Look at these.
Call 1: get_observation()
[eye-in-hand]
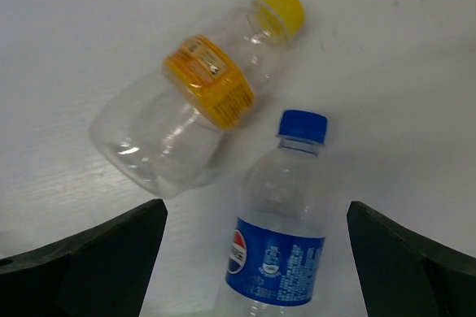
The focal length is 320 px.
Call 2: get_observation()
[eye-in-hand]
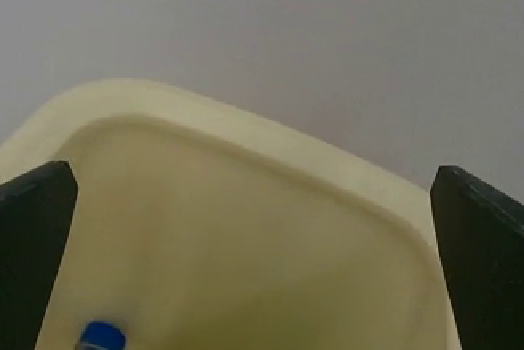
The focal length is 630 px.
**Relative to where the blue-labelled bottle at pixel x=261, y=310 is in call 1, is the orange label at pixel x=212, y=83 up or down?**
Up.

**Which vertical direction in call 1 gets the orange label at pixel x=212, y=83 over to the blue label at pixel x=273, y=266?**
Down.

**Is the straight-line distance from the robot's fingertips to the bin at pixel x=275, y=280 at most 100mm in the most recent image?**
No.

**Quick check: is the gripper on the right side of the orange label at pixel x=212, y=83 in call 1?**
Yes.

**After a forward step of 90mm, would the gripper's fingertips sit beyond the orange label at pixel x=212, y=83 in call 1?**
Yes.

